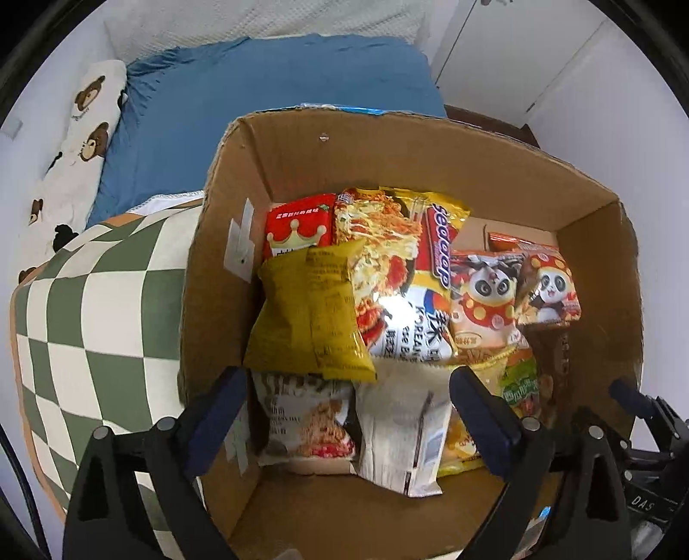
**Tell me the depth offset from the yellow packet at pixel (310, 314) to the Sedaap noodle packet at pixel (405, 276).**
0.026 metres.

**Now find how far the open cardboard box at pixel (388, 146) is from the spot at (272, 462).**
0.233 metres.

**Which is farther from the spot the photo was taken from, the open cardboard box at pixel (388, 146) or the blue sheet at pixel (256, 104)?**
The blue sheet.

**Check: the white packet at pixel (399, 427) nearer than 0.19 metres to camera? Write 1 for yes and 0 for no.**
1

**How far back from the lens is the spot at (364, 460)?**
0.144 metres.

**The spot at (263, 132) further away than the spot at (272, 462)? Write 1 for yes and 0 for no.**
0

**Of the two, the spot at (403, 323) and the spot at (438, 127), which is closest to the camera?**
The spot at (438, 127).

**closer one? the spot at (390, 143) / the spot at (199, 289)**
The spot at (199, 289).

